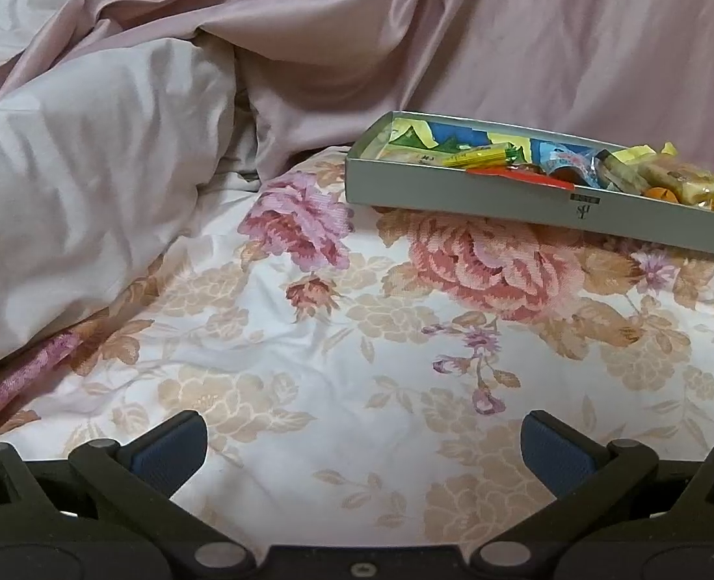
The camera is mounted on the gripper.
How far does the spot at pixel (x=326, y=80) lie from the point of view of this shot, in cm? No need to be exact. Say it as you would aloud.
Fifty-two centimetres.

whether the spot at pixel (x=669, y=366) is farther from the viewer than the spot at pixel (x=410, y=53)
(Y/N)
N.

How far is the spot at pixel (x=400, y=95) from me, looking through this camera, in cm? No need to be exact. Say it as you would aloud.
Fifty-eight centimetres.

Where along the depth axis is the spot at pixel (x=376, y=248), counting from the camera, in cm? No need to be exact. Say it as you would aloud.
Forty-one centimetres.

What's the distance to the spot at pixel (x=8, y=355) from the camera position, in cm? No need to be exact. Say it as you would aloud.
Twenty-three centimetres.

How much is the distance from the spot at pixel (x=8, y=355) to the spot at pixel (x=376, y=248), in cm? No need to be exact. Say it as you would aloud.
Twenty-nine centimetres.

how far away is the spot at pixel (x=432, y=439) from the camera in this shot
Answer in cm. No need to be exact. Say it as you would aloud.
Twenty-five centimetres.

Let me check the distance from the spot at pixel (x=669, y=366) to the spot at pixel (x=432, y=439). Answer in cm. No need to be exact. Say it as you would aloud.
Twenty centimetres.

